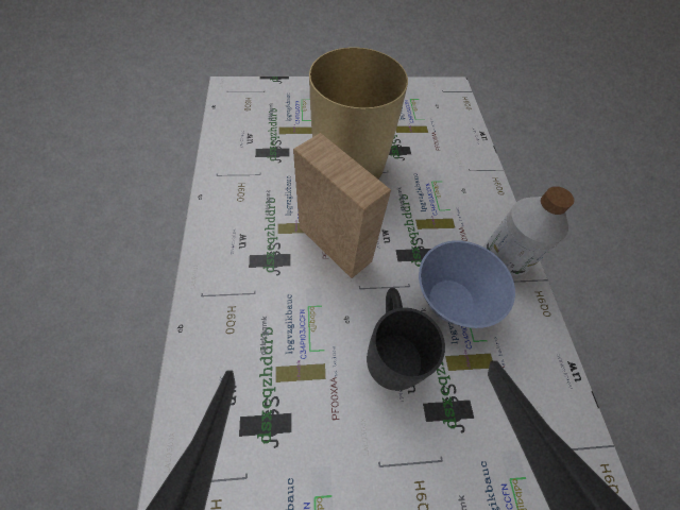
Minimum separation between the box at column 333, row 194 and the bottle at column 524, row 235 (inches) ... 6.2 inches
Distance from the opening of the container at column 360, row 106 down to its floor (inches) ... 5.8 inches
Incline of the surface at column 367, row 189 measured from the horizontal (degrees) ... 0°
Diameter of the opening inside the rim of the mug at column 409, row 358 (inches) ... 2.7 inches
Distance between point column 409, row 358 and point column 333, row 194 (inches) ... 8.5 inches
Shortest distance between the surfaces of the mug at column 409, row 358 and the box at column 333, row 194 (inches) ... 2.1 inches
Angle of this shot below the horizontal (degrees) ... 60°
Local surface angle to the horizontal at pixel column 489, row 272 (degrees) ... 66°
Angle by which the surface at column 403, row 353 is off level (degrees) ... 0°
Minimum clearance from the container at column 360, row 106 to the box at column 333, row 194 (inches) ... 2.0 inches
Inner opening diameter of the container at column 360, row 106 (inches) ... 4.9 inches
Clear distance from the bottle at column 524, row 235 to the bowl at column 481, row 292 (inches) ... 0.7 inches
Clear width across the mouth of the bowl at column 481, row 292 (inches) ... 4.3 inches
